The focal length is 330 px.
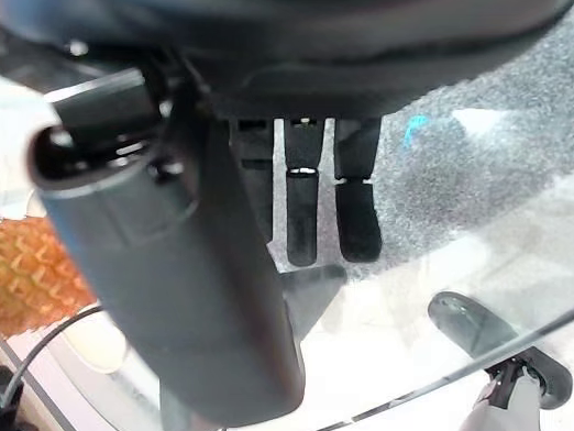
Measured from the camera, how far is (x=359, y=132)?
0.125m

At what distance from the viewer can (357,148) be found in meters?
0.131

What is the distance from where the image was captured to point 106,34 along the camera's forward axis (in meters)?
0.041

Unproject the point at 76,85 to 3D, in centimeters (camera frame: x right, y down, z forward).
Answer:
(-2.8, -1.7, 4.2)

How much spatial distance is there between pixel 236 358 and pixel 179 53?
0.055 m

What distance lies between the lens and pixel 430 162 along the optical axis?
0.519 meters

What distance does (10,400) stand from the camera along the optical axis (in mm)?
157

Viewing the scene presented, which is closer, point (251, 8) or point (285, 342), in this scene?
point (251, 8)

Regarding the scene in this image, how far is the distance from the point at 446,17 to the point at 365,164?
0.304ft

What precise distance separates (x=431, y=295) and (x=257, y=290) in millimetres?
588

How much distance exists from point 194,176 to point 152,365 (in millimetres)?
42

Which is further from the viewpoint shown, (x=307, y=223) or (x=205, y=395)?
(x=307, y=223)

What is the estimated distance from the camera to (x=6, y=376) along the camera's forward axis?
0.528ft

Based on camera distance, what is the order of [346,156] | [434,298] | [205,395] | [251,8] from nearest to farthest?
[251,8] → [205,395] → [346,156] → [434,298]

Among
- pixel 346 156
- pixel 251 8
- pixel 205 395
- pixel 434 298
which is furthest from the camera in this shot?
pixel 434 298

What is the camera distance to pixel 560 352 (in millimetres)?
491

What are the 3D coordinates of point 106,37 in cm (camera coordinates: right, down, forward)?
(-2.4, -2.3, 4.2)

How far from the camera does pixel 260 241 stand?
67mm

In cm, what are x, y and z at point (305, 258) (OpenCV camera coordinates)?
(0.9, 2.2, 16.8)

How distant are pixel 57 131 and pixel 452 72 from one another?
0.062 meters

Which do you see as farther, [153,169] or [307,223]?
[307,223]

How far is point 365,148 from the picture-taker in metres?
0.131

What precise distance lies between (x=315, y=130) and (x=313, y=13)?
0.091 metres
